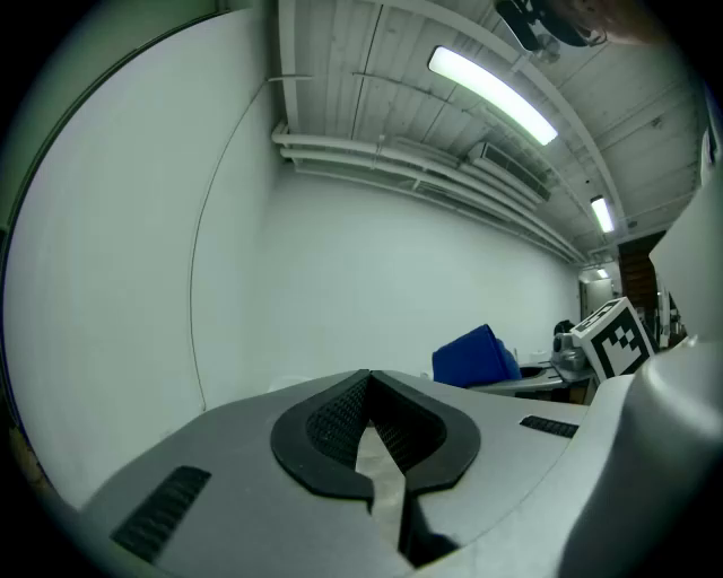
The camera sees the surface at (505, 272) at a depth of 2.15 m.
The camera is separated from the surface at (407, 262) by 1.82 m.
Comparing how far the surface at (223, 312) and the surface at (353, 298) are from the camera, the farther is the surface at (353, 298).
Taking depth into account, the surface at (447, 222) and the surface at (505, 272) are 1.21 m apart.
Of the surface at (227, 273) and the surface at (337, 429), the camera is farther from the surface at (227, 273).
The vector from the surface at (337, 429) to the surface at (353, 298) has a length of 1.58 m.
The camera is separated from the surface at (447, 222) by 2.03 m.
